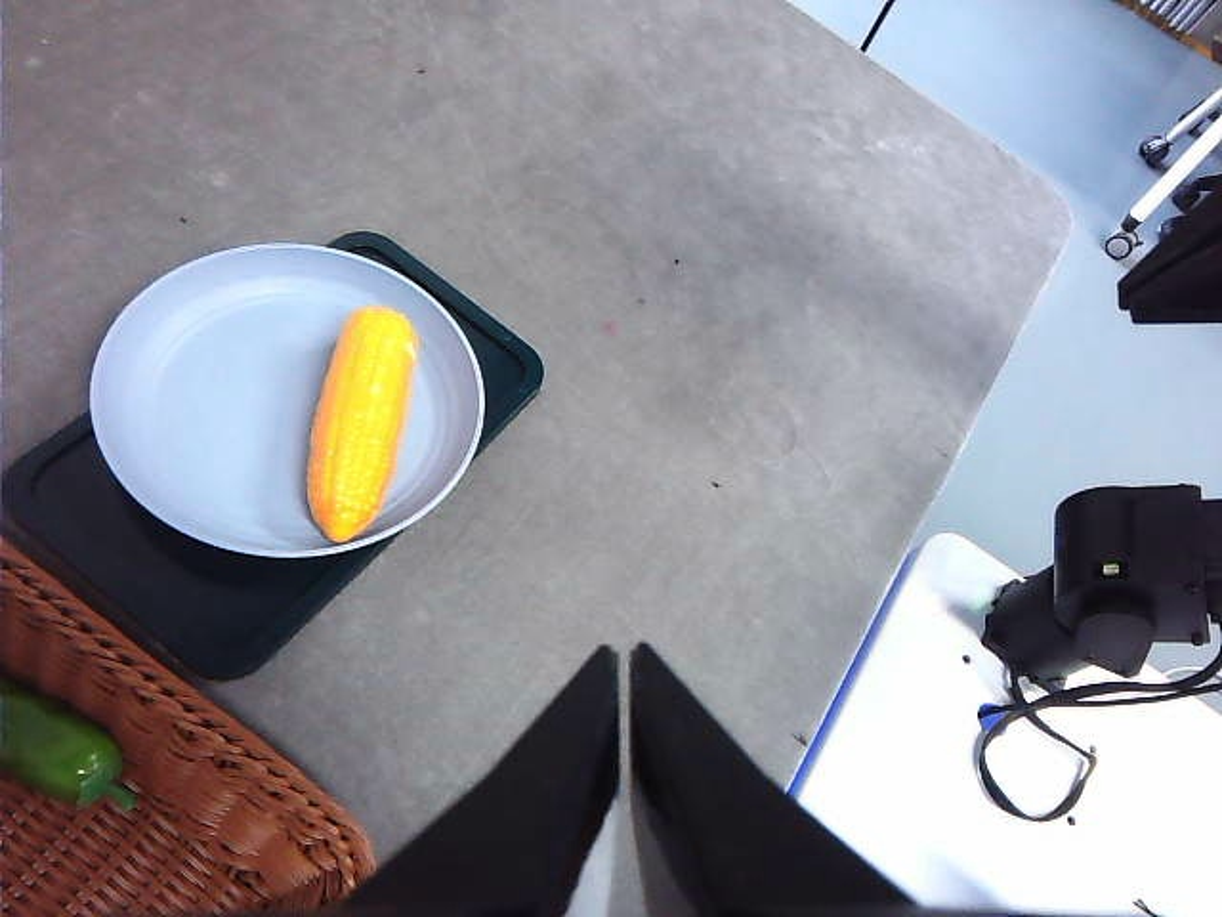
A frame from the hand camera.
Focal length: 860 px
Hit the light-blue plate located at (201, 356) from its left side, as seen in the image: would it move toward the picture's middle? yes
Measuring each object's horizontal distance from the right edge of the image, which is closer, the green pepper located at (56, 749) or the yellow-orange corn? the yellow-orange corn
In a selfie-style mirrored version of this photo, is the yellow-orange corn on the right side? yes
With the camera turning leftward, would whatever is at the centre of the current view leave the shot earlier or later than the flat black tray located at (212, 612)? earlier
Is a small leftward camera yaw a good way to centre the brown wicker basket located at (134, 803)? yes
